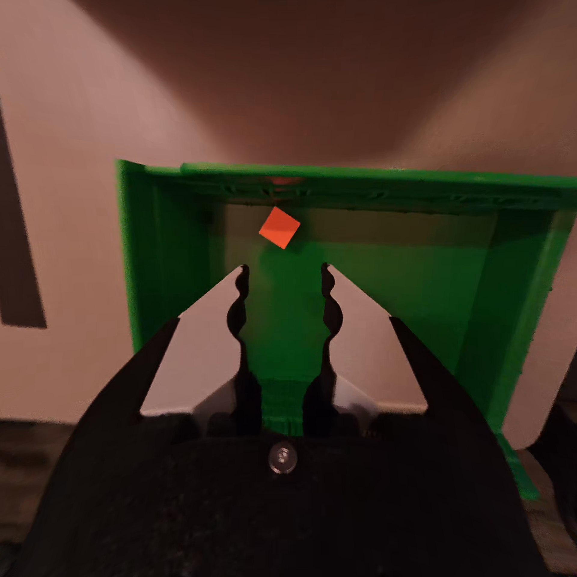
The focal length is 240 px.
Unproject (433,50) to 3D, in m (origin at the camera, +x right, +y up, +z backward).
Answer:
(0.112, 0.184, -0.187)

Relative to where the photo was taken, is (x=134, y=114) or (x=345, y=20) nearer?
(x=345, y=20)

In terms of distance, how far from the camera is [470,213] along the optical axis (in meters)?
0.210

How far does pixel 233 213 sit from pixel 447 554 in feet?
0.745

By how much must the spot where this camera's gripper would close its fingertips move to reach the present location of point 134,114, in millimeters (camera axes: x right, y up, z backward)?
(-129, 132, -51)

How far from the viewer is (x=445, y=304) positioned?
0.788 feet

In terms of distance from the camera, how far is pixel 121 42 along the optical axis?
190 millimetres

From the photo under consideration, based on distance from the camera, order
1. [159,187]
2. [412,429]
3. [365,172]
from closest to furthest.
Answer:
[412,429] → [365,172] → [159,187]

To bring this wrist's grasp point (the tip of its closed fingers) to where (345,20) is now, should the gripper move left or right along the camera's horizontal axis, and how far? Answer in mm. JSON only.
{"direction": "right", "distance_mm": 43}

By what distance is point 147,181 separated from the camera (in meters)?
0.138

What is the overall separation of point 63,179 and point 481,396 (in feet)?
1.419

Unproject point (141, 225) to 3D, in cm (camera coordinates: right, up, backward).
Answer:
(-8.4, 3.6, -13.9)

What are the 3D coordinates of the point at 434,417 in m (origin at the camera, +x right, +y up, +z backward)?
(0.037, -0.032, -0.061)

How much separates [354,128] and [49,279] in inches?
12.79

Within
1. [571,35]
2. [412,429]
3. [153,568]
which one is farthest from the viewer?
[571,35]

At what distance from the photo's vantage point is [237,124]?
0.204 meters

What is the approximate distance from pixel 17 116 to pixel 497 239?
42.9 cm

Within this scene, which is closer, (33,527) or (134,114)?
(33,527)

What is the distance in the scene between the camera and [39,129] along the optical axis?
0.682ft

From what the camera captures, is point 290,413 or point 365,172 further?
point 290,413

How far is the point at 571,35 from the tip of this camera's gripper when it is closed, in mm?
277

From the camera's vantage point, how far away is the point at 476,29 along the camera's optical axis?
182mm

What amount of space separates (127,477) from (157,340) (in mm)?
40

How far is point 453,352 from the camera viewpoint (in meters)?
0.254

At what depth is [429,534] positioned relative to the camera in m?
0.040

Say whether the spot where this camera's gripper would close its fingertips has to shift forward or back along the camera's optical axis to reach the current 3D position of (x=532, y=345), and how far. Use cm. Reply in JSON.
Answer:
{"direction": "forward", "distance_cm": 10.1}
